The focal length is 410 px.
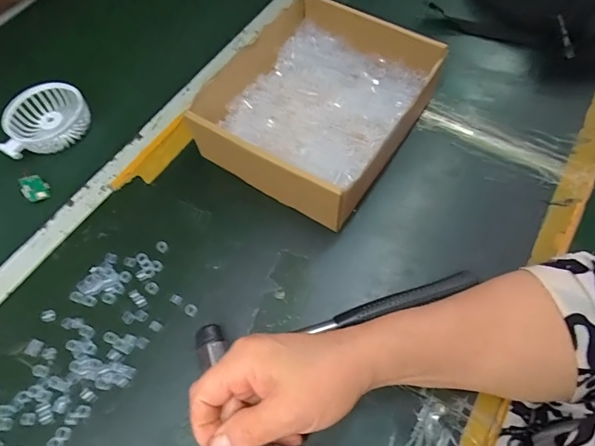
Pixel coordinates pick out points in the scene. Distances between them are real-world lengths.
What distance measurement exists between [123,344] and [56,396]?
62 mm

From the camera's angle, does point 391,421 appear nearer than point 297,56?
Yes

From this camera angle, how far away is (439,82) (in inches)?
18.68

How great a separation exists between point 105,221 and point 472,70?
0.430 meters

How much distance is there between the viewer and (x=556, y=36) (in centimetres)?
45.4

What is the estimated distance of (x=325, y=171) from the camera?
39.4cm

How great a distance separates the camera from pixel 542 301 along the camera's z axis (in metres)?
0.291

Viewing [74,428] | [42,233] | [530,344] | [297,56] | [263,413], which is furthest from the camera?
[297,56]

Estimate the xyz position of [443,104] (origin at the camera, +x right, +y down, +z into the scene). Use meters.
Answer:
(0.161, -0.131, 0.458)

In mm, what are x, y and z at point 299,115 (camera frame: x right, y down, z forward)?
(2, -117, 446)

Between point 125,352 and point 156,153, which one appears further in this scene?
point 156,153

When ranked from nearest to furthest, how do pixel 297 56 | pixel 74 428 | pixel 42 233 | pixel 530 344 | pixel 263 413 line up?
pixel 263 413, pixel 530 344, pixel 74 428, pixel 42 233, pixel 297 56

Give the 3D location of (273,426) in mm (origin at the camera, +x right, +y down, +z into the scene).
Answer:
(-14, 121, 246)

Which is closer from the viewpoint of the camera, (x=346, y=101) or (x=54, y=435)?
(x=54, y=435)

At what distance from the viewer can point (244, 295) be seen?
1.201 feet

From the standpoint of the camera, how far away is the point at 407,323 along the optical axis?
28.7cm

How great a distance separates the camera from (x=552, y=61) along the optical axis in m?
0.462

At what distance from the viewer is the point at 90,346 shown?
343 mm

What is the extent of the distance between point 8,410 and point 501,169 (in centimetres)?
48.8

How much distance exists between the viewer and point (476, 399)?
0.322m

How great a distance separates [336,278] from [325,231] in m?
0.049

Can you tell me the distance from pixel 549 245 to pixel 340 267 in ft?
0.622

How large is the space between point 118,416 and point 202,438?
9.9 centimetres
